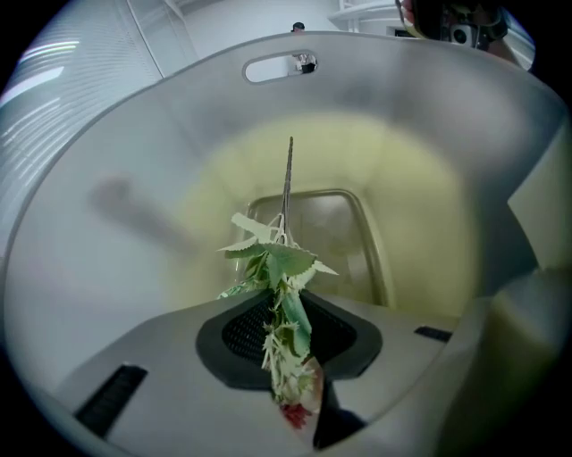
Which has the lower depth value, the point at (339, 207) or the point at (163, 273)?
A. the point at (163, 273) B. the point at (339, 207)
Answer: A. the point at (163, 273)
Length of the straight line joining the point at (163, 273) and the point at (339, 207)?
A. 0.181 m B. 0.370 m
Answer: B. 0.370 m
